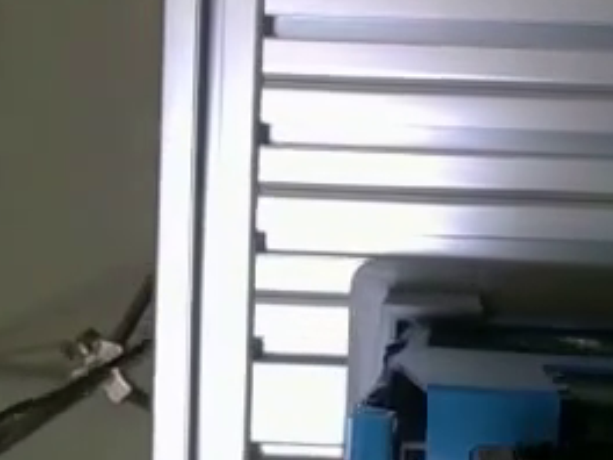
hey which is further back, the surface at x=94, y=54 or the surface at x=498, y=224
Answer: The surface at x=94, y=54.
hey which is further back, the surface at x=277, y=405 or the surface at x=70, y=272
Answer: The surface at x=70, y=272.
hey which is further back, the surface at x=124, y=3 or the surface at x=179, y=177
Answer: The surface at x=124, y=3.
